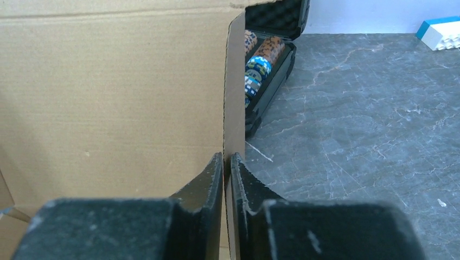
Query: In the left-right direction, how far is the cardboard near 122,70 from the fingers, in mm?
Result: left: 81 millimeters
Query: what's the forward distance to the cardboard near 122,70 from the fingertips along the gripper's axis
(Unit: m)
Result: around 0.070 meters
